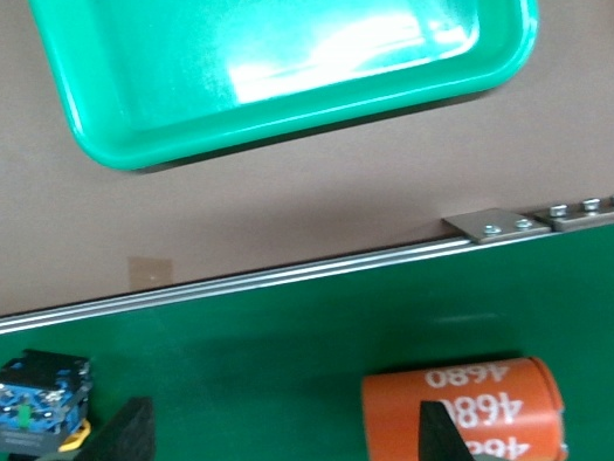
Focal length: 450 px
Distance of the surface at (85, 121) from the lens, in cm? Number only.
25.6
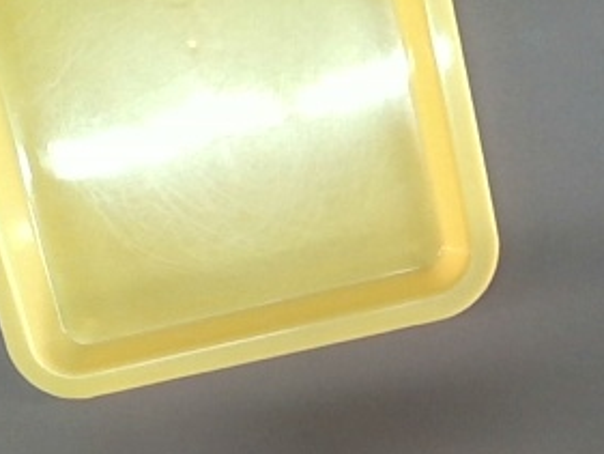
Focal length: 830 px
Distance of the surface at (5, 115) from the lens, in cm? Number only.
45.6
